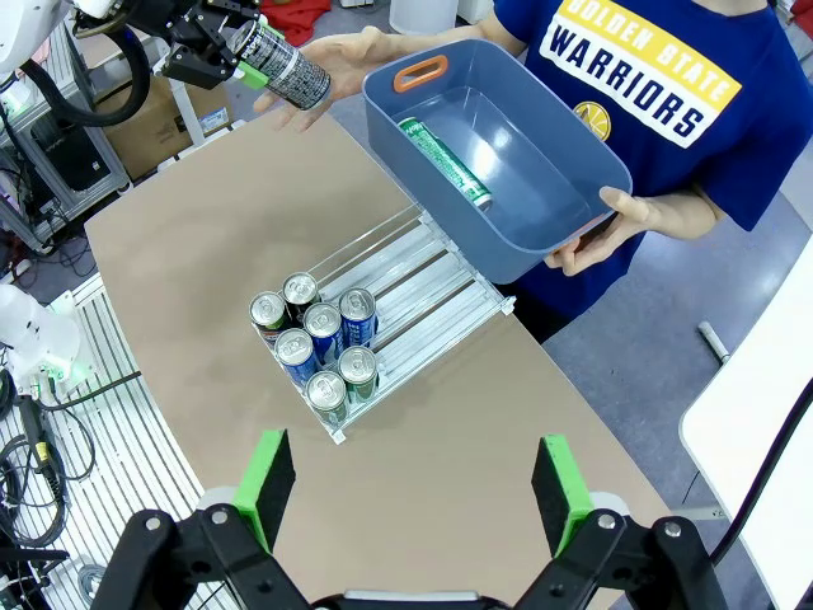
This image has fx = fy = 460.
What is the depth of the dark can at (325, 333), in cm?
62.9
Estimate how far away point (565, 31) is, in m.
0.494
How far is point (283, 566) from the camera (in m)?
0.611
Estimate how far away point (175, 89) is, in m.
1.568
